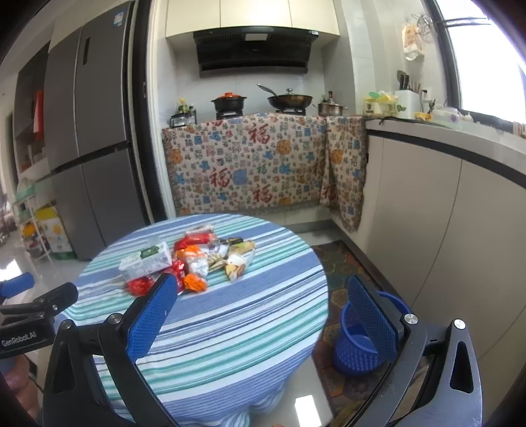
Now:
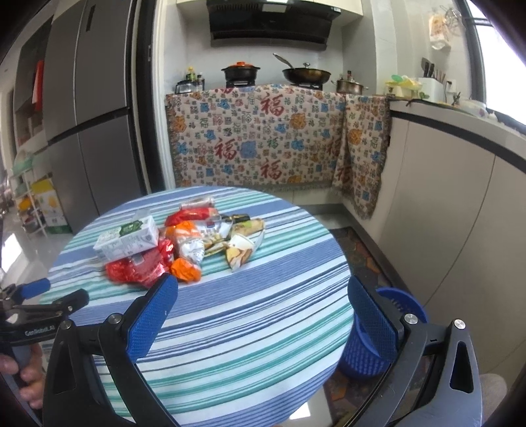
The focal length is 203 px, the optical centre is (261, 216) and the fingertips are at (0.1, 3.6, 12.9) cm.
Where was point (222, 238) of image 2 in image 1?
[222, 257]
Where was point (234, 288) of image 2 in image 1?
[232, 294]
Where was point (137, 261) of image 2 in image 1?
[156, 278]
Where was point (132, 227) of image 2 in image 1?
[151, 251]
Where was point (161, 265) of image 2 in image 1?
[176, 280]
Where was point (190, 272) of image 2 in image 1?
[198, 284]
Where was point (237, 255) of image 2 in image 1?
[234, 269]
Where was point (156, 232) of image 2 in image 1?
[170, 255]
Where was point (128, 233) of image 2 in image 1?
[147, 256]
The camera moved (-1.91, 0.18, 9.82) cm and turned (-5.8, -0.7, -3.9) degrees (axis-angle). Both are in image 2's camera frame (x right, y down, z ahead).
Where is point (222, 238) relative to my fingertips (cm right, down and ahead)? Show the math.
Match in image 1: (222, 257)
Lens distortion: small
Corrected for the turn = (222, 257) rotated by (5.8, 0.7, 3.9) degrees = (223, 233)
Shift in y = 233 − 238 = -5 px, too small to triangulate
Depth ≈ 36.6 cm
Right of the camera ≈ -7.2 cm
Down from the camera ≈ 4.0 cm
From the fingertips = (right, down, depth) − fingertips = (-7.2, 4.0, 36.6) − (0.1, 3.6, 12.9) = (-7.3, 0.4, 23.7) cm
Between the fingers? no
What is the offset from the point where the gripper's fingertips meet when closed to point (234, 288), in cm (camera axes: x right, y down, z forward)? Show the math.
Match in image 1: (232, 294)
Lens distortion: too large to triangulate
Depth ≈ 29.3 cm
Right of the camera ≈ -4.2 cm
Down from the camera ≈ 10.9 cm
From the fingertips = (right, down, depth) − fingertips = (-4.2, 10.9, 29.3) − (0.1, 3.6, 12.9) = (-4.3, 7.3, 16.4) cm
Between the fingers? no
